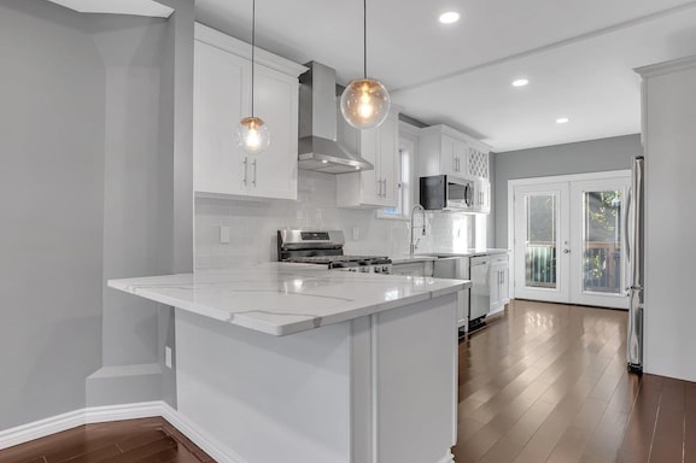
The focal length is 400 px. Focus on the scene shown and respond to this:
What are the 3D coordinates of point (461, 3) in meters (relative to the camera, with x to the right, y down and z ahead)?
(0.74, -1.49, 2.59)

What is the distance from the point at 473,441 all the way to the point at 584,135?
5429 mm

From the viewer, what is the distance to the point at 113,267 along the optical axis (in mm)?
2465

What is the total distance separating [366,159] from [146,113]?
6.67ft

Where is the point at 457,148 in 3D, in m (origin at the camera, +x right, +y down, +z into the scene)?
(1.52, -1.14, 5.49)

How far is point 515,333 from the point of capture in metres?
4.45

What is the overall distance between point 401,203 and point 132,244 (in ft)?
10.6

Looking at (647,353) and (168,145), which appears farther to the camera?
(647,353)

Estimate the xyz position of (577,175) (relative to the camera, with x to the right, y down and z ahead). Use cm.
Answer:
(362, -88, 628)

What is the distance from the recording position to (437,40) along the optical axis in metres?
3.10

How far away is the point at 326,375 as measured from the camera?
4.70ft

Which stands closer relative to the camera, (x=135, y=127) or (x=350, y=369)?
(x=350, y=369)

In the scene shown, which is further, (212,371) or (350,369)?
(212,371)

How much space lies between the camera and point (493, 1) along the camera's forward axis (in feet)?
8.46

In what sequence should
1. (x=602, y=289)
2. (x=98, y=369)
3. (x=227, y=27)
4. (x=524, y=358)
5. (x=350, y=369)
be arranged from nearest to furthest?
(x=350, y=369) < (x=98, y=369) < (x=227, y=27) < (x=524, y=358) < (x=602, y=289)

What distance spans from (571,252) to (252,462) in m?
6.15

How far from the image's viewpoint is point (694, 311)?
301cm

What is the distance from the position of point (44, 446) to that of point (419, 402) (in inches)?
81.0

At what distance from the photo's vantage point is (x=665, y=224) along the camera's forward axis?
3138mm

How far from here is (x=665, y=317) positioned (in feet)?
10.3

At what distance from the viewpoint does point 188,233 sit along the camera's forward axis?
2.45 metres

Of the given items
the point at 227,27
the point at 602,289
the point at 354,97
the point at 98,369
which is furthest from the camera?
the point at 602,289

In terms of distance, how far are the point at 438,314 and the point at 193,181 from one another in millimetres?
1746
